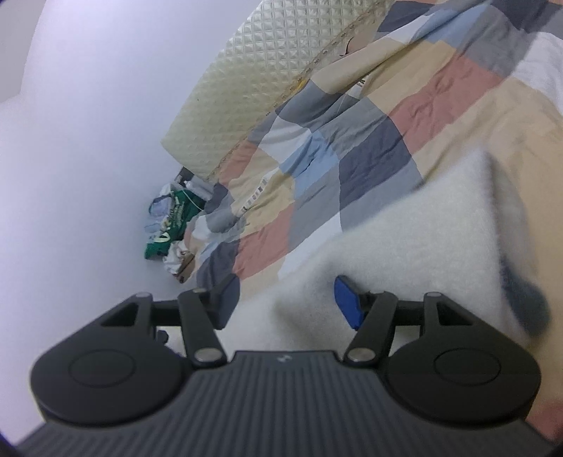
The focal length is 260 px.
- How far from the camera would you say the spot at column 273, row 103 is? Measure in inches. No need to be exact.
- Roughly 44 in.
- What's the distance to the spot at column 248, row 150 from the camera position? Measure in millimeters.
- Roughly 959 mm.
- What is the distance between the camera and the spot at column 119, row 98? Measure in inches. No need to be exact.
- Roughly 49 in.
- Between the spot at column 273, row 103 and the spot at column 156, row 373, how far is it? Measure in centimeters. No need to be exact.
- Roughly 122 cm.
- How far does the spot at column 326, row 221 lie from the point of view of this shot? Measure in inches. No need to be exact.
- Roughly 20 in.
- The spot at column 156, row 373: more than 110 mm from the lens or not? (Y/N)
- N.
